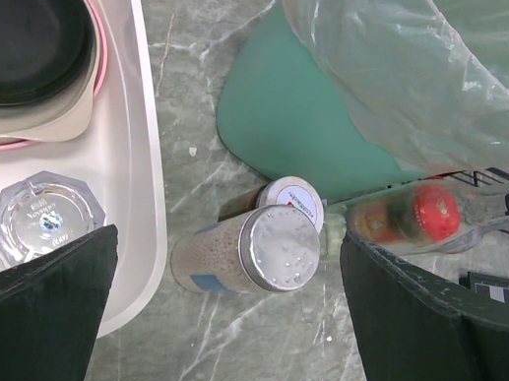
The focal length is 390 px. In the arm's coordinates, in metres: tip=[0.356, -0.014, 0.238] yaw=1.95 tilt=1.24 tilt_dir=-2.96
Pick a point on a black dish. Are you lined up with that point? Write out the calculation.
Black dish: at (11, 27)
Spot straight below the gripper: (122, 274)
Gap right in the image ≈ -0.109 m
Gap up in the image ≈ 0.192 m
Image right, in the arm's axes = (cos(yaw), sin(yaw)) = (cos(1.95), sin(1.95)) = (-0.370, 0.929)
Image up, in the arm's axes = (-sin(yaw), cos(yaw)) = (-0.929, -0.370)
Move = gap right * image right + gap up * image up = -0.109 * (-0.370, 0.929) + 0.192 * (-0.929, -0.370) = (-0.138, -0.172) m
Target = tip + move = (0.356, -0.014) + (-0.138, -0.172) = (0.218, -0.186) m
Length of the move = sqrt((-0.138)^2 + (-0.172)^2) = 0.221 m
Lined up (within 0.02 m)? 0.221 >= 0.02, so no
